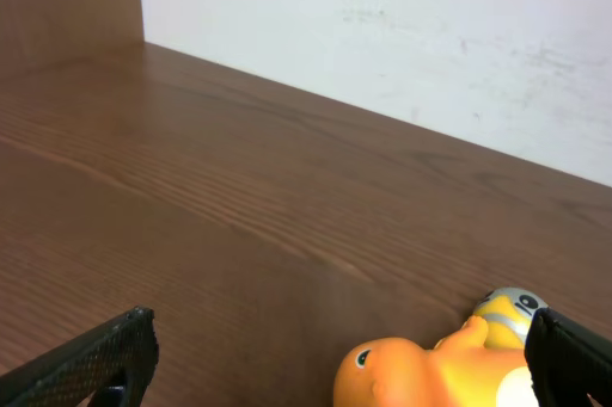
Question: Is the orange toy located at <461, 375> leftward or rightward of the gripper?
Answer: right

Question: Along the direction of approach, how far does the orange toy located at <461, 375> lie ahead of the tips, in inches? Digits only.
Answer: 2.9

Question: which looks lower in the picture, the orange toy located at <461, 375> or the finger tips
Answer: the orange toy located at <461, 375>

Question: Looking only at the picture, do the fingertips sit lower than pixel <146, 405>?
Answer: no

